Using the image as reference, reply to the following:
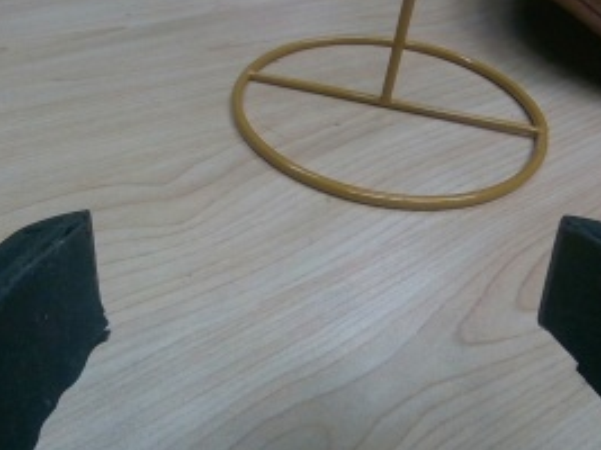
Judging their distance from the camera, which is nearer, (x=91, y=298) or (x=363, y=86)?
(x=91, y=298)

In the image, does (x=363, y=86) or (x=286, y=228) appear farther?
(x=363, y=86)

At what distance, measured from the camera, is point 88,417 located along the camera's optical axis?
0.13 metres

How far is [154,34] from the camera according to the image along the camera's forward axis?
30.4 centimetres

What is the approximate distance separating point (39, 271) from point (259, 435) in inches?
3.23

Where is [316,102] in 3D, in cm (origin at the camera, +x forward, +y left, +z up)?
(25.7, -0.8, 6.5)

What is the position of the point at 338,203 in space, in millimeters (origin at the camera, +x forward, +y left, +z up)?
(202, -15, 9)

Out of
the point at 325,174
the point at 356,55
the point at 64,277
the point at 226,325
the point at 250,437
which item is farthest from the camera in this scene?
the point at 356,55

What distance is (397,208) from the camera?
0.20m

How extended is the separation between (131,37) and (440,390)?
0.27 m

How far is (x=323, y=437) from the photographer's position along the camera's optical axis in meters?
0.13

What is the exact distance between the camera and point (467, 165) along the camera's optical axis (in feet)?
0.75

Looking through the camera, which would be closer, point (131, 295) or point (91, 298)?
point (91, 298)

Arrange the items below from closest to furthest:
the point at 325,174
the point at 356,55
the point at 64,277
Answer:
the point at 64,277, the point at 325,174, the point at 356,55

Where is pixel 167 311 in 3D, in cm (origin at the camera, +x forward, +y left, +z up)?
(15.7, 4.3, -2.8)

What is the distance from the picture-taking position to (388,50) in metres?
0.31

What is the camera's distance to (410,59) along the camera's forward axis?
302mm

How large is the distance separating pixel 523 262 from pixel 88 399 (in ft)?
0.51

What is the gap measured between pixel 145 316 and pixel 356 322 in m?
0.07

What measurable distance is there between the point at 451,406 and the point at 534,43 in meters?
0.28

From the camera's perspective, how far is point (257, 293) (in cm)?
16.5

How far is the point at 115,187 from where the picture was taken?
7.78 inches

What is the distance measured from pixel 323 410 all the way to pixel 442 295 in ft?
0.20
